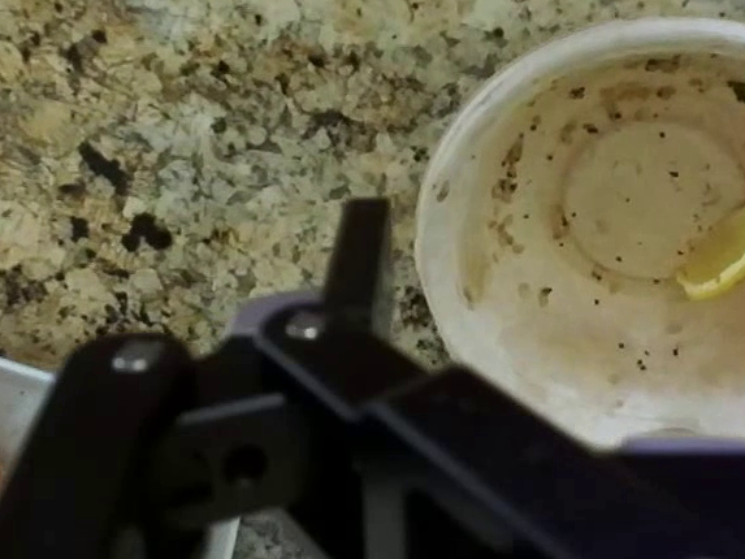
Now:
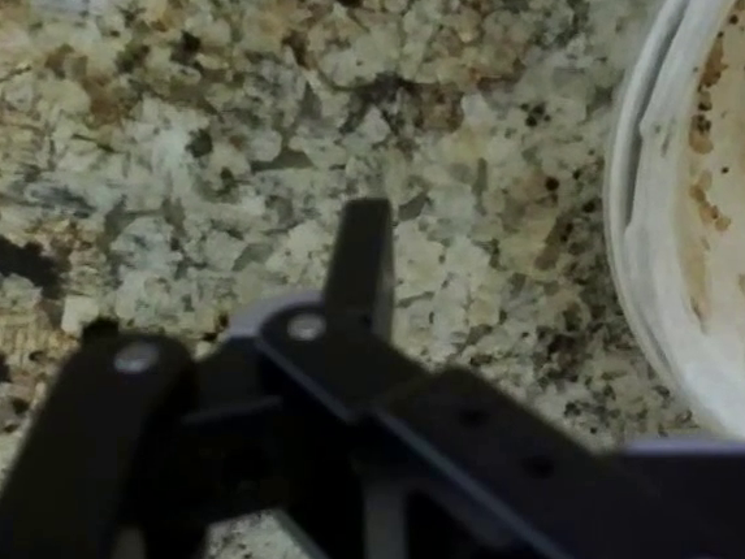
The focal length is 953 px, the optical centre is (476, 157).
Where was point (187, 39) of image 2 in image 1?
[222, 64]
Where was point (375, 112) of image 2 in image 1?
[323, 130]
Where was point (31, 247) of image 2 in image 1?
[114, 162]
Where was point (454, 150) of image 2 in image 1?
[367, 163]
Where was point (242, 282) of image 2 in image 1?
[230, 212]
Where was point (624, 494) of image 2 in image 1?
on the gripper
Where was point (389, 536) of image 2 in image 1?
on the gripper
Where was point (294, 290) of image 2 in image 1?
[260, 225]
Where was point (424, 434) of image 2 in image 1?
on the gripper
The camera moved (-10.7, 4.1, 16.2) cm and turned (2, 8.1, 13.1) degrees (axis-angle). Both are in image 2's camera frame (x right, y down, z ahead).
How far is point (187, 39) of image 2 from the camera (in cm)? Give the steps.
Match in image 1: (222, 64)
Lens distortion: small
Without the rotation = (222, 64) rotated by (-2, -8.1, -13.1) degrees = (61, 172)
Shift in y = 172 - 39 = 133 px
Pixels from centre = 172 - 157 = 15 px
Depth = (focal length * move down - pixels from centre * move ahead) / shift = (953 * 4.1 - 15 * 16.2) / 133 = (3907.3 - 243) / 133 = 3664.3 / 133 = 27.6 cm
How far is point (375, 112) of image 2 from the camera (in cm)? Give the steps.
Match in image 1: (323, 130)
Lens distortion: small
Without the rotation = (323, 130) rotated by (-2, -8.1, -13.1) degrees = (183, 215)
Shift in x = 183 - 375 = -192 px
Pixels from centre = 183 - 476 = -293 px
Depth = (focal length * move right - pixels from centre * move ahead) / shift = (953 * (-10.7) - (-293) * 16.2) / (-192) = (-10197.1 - (-4746.6)) / (-192) = -5450.5 / (-192) = 28.4 cm
